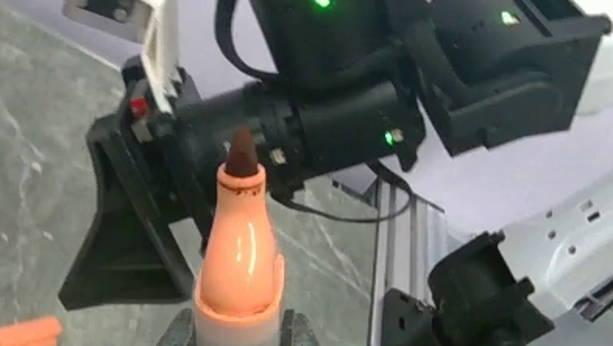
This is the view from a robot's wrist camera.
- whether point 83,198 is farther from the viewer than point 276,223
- no
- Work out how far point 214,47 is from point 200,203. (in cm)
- 45.3 cm
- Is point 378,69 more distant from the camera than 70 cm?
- no
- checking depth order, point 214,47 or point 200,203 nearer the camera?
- point 200,203
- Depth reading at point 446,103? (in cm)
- 31.2 cm
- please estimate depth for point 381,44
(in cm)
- 29.9 cm
